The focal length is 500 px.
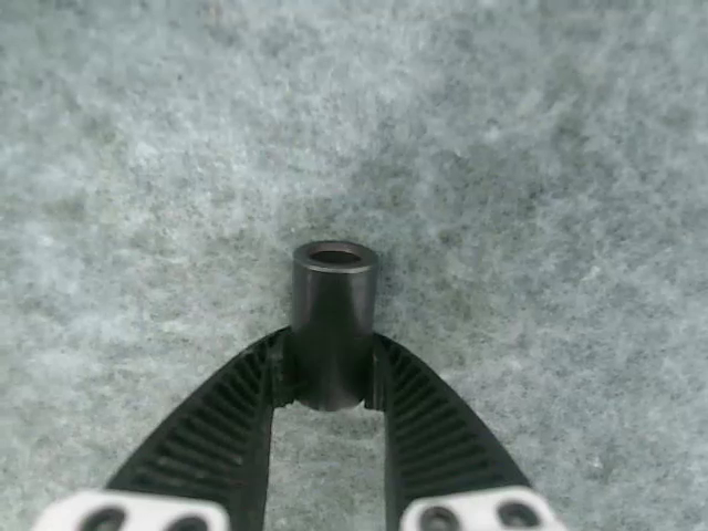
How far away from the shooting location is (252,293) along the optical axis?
4.92 inches

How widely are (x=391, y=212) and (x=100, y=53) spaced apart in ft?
0.24

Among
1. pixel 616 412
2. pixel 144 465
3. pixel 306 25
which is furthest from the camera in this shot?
pixel 616 412

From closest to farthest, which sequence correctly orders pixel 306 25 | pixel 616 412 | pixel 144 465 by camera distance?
pixel 144 465, pixel 306 25, pixel 616 412

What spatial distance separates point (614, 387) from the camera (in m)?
0.13

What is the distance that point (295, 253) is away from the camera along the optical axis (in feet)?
0.36

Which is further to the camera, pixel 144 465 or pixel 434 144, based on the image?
pixel 434 144

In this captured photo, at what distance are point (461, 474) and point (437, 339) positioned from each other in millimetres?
47

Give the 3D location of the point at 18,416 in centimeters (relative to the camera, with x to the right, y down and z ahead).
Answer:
(-9.3, 4.0, 13.3)

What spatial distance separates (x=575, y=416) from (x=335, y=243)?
8.1 centimetres

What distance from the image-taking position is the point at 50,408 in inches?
5.23

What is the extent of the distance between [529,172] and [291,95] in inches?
2.28

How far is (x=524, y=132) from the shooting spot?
115mm

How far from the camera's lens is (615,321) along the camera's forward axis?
0.13 meters

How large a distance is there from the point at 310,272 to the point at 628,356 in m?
0.09

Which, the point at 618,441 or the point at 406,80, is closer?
the point at 406,80

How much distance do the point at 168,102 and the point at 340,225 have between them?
4.8 cm

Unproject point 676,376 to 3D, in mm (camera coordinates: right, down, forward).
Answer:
(83, 29, 132)

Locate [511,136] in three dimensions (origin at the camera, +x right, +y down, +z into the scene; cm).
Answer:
(3.4, -3.0, 11.5)

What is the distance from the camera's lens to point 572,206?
120 millimetres

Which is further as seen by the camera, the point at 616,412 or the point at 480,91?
the point at 616,412

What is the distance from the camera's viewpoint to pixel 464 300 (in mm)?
126

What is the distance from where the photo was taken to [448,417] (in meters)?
0.10
